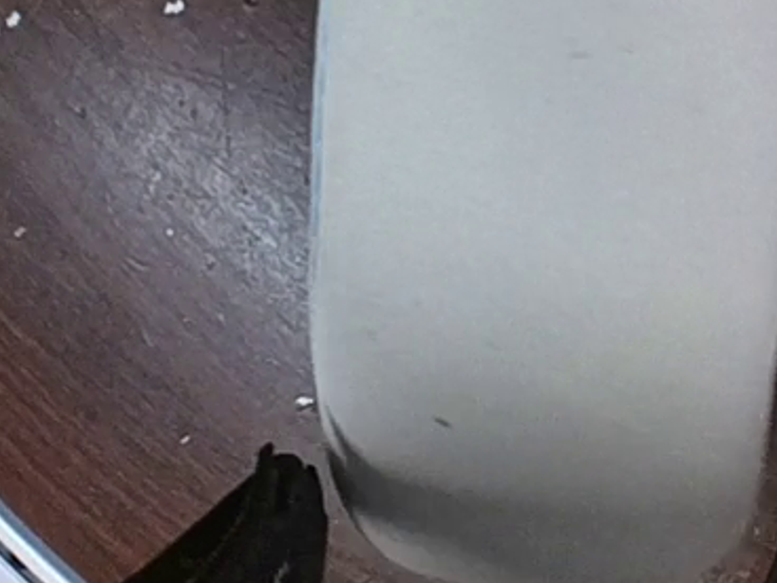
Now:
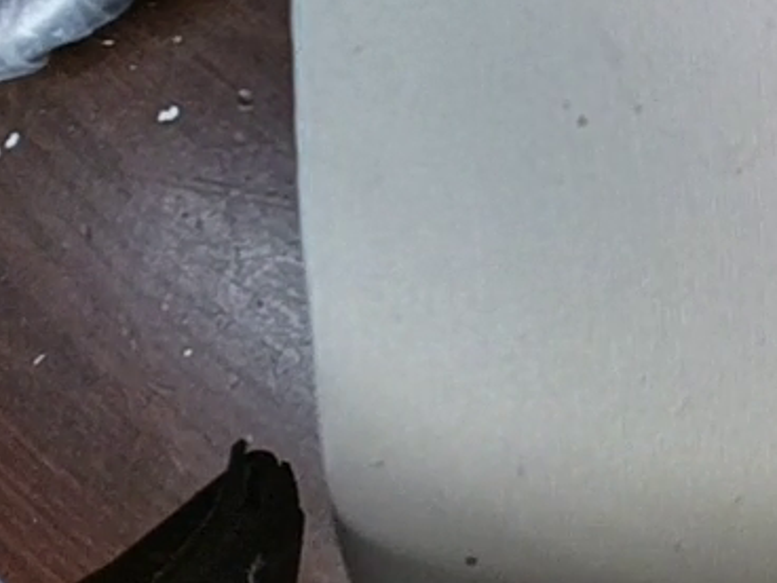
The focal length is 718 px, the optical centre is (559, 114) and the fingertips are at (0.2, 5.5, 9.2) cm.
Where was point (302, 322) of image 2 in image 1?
[283, 210]
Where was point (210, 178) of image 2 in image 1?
[209, 71]
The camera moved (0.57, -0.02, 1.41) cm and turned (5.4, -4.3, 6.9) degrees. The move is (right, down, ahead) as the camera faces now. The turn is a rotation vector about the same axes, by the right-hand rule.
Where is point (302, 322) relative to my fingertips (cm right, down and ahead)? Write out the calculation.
Match in image 1: (283, 210)
Lens distortion: large, but it has little effect on this depth
Corrected for the turn = (283, 210) rotated by (-5.4, 4.3, -6.9) degrees = (356, 306)
Shift in x = 356 - 302 = 54 px
Pixels from centre = 356 - 559 = -203 px
Depth = (focal length * move right - pixels from centre * move ahead) / shift = (718 * 0.57 - (-203) * 1.41) / 54 = (409.26 - (-286.23)) / 54 = 695.49 / 54 = 12.9 cm
Right of the camera ~ -5.0 cm
Down from the camera ~ 4.0 cm
From the fingertips = (right, down, depth) - fingertips = (-5.0, 4.0, 12.9) - (0.2, 5.5, 9.2) = (-5.2, -1.5, 3.7) cm
Between the fingers? no
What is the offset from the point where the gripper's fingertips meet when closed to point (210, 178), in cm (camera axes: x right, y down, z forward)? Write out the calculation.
Match in image 1: (209, 71)
Lens distortion: large, but it has little effect on this depth
Corrected for the turn = (209, 71) rotated by (-5.4, 4.3, -6.9) degrees = (274, 177)
Shift in x = 274 - 210 = 64 px
Pixels from centre = 274 - 559 = -285 px
Depth = (focal length * move right - pixels from centre * move ahead) / shift = (718 * 0.57 - (-285) * 1.41) / 64 = (409.26 - (-401.85)) / 64 = 811.11 / 64 = 12.7 cm
Right of the camera ~ -6.8 cm
Down from the camera ~ 1.2 cm
From the fingertips = (right, down, depth) - fingertips = (-6.8, 1.2, 12.7) - (0.2, 5.5, 9.2) = (-7.0, -4.3, 3.5) cm
Between the fingers? no
